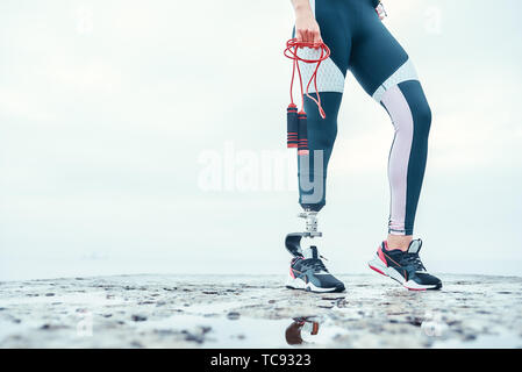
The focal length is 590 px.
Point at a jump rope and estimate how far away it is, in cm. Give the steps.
Position in the image: (292, 111)
Edge pixels: (298, 154), (307, 42)
Size in pixels = sqrt((307 - 298)^2 + (154 - 42)^2) = 112 px
Real size ≈ 31.9 cm
Distance = focal length * real size / size in pixels = 590 * 31.9 / 112 = 168.0 cm
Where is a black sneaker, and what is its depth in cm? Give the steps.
Position in the image: (405, 266)
Edge pixels: (377, 252), (441, 286)
Size in pixels = sqrt((441 - 377)^2 + (286 - 252)^2) = 72 px
Real size ≈ 20.9 cm
Distance = focal length * real size / size in pixels = 590 * 20.9 / 72 = 171.3 cm
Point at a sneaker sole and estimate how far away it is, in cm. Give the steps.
Position in the image: (398, 277)
Edge pixels: (367, 263), (440, 288)
Size in pixels = sqrt((440 - 367)^2 + (288 - 263)^2) = 77 px
Real size ≈ 23.3 cm
Distance = focal length * real size / size in pixels = 590 * 23.3 / 77 = 178.5 cm
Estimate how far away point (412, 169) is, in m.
1.717
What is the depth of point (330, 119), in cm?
174.9
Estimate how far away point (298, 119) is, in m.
1.691
